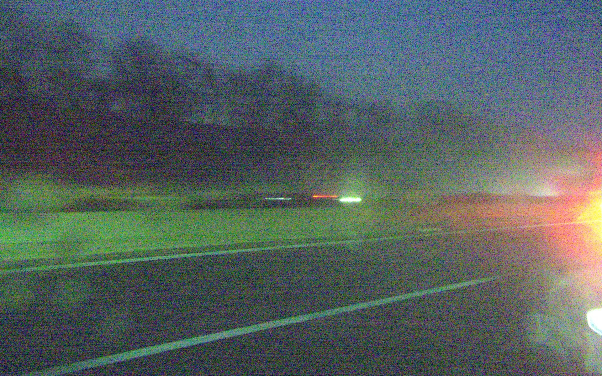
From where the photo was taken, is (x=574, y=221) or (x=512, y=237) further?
(x=574, y=221)

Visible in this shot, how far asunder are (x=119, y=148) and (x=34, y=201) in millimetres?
28156

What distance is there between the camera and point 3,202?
6.72m

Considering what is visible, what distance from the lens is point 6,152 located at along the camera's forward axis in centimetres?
2815

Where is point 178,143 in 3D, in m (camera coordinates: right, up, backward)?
(-14.90, 5.45, -36.98)

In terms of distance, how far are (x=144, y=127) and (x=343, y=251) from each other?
44741mm

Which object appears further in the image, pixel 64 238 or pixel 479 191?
pixel 479 191

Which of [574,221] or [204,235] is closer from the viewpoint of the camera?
[204,235]

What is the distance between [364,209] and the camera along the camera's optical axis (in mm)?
11003

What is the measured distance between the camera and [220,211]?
8.49m

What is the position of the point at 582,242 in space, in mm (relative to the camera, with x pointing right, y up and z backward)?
(8278, -1506, -9153)

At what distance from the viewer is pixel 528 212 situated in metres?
16.5

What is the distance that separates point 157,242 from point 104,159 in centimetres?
3101

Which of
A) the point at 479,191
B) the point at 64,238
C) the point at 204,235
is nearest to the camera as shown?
the point at 64,238

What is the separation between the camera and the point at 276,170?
40.6 meters

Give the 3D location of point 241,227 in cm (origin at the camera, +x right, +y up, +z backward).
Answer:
(-176, -102, -875)

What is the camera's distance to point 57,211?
6.77 m

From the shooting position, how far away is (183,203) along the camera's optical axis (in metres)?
8.14

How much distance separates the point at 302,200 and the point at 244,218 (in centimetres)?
219

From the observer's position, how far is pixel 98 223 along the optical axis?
7.11 metres

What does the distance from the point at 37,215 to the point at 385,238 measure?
867 cm

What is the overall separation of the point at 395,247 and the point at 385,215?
12.4 feet

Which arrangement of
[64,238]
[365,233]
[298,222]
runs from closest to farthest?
[64,238] < [298,222] < [365,233]
